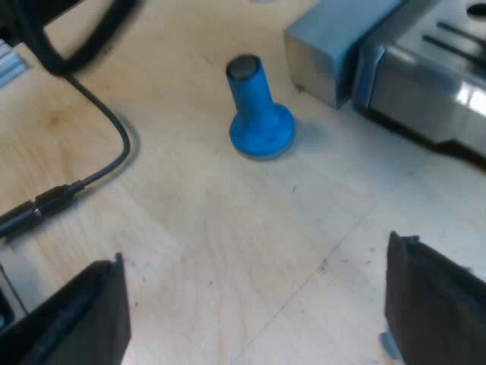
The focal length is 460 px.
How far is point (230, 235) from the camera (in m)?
0.33
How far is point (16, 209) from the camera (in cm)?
35.0
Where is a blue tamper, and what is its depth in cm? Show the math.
Position in the image: (262, 129)
Opposite edges: (258, 57), (263, 159)
Size in pixels = √((263 − 258)² + (159 − 57)²) = 102 px
Real size ≈ 7.5 cm
Depth = focal length × real size / size in pixels = 460 × 7.5 / 102 = 33.8 cm
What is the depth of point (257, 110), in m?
0.32
